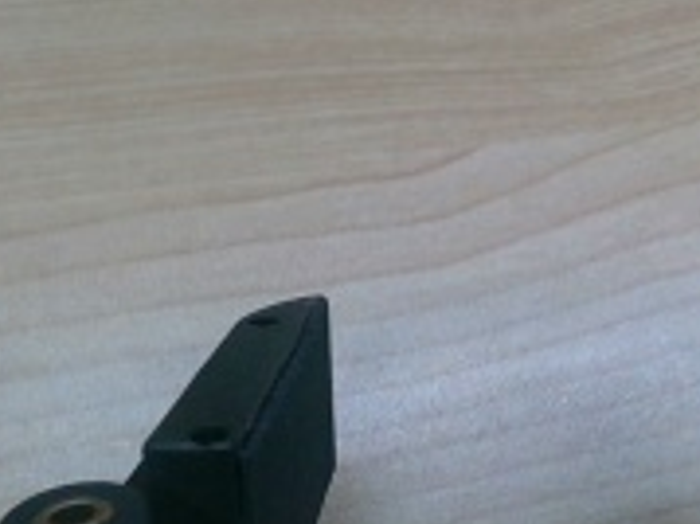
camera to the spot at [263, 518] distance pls From where the picture was taken, the spot at [263, 518] is about 75 mm away.
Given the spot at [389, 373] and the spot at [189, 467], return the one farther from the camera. Comparing the spot at [389, 373] with the spot at [189, 467], the object at greater depth is the spot at [389, 373].
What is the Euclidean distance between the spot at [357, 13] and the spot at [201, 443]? A straight line from the spot at [357, 13] to the spot at [201, 443] would be 116 mm long.
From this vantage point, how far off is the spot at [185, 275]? The spot at [185, 275] has a depth from the camera of 139 mm.
